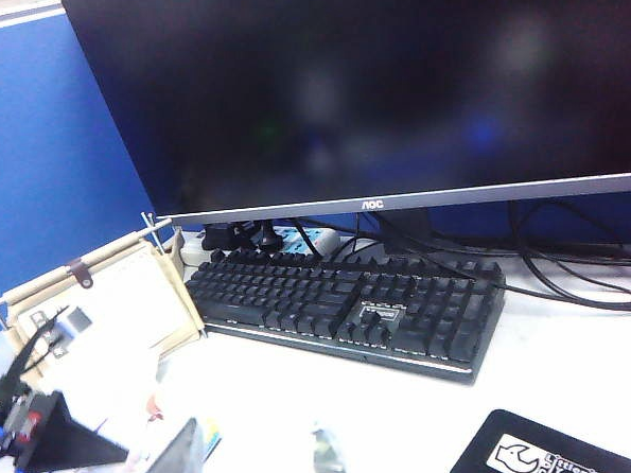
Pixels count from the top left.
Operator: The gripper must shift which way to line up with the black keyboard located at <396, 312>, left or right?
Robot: right
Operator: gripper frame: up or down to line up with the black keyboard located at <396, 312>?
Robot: down
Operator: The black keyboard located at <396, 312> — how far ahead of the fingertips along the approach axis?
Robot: 32.9 centimetres
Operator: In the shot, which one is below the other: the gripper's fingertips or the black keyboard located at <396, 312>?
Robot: the gripper's fingertips
